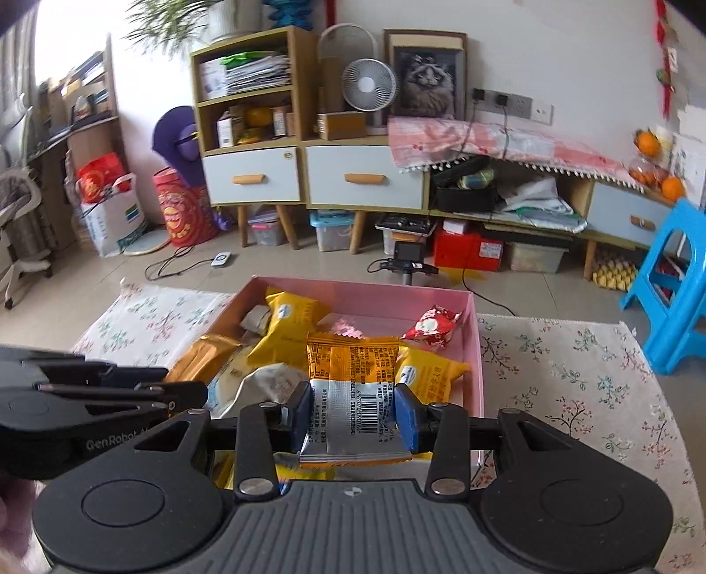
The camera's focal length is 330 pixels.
Input: i need the depth for the surface at column 518, row 517
I need it in millimeters.
Output: 43 millimetres
Input: Can you tell how far the orange packet at column 353, row 379 is from the camera? I need it in millimeters.
Output: 140 millimetres
Input: Tell me the distance from the viewpoint to the surface at column 360, row 241. I need it in millimeters.
Output: 1127 millimetres
Input: between the surface at column 271, row 40 and the surface at column 556, row 128 which is further from camera
Output: the surface at column 556, row 128
Input: Work out how far the surface at column 311, row 559 is from the camera's viewpoint. I need it in millimeters.
Output: 38 millimetres
Input: the camera and the surface at column 89, row 170 less than 400 millimetres apart?
Output: no
